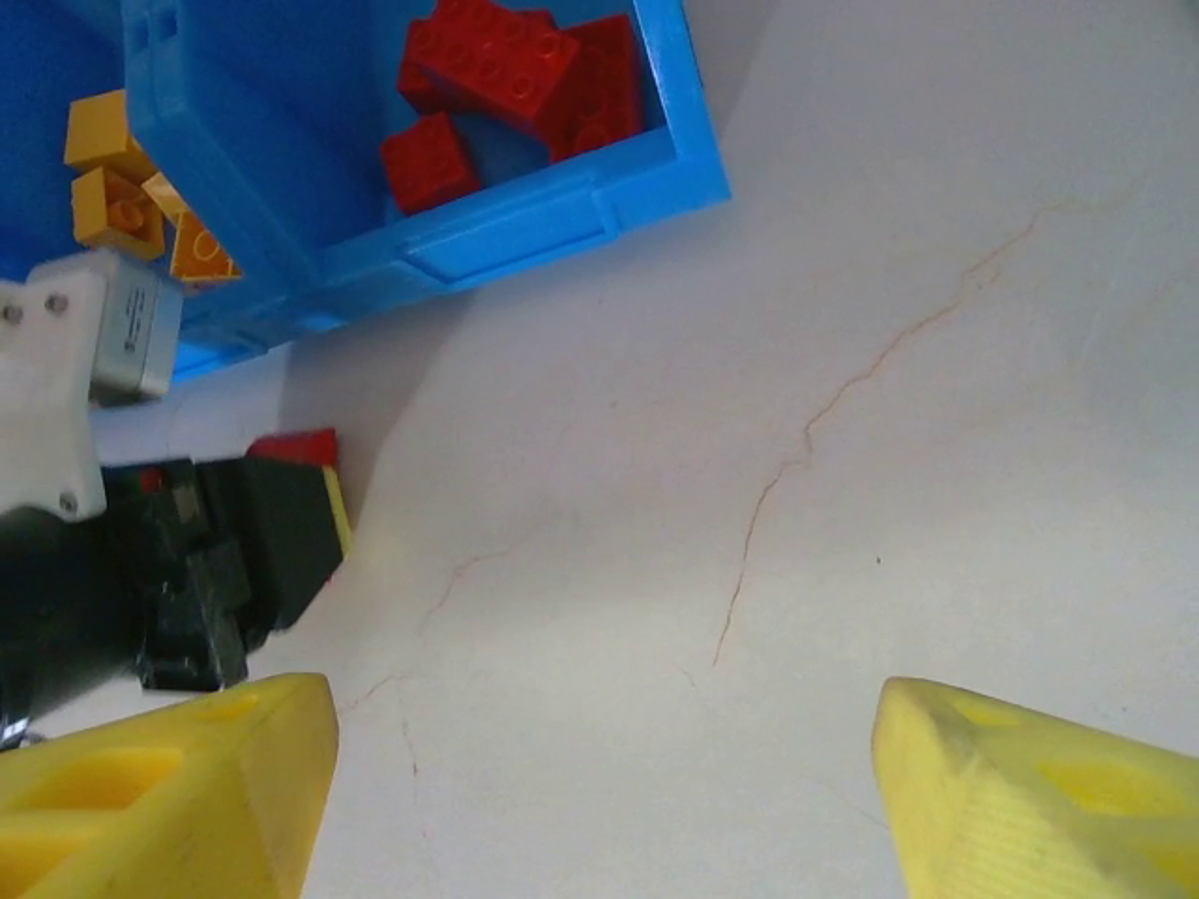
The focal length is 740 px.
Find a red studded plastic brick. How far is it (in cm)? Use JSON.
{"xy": [431, 173], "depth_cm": 28.3}
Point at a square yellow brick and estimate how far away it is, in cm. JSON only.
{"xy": [98, 126], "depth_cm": 33.4}
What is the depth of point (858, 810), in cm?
22.9
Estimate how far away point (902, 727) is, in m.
0.09
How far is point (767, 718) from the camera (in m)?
0.24
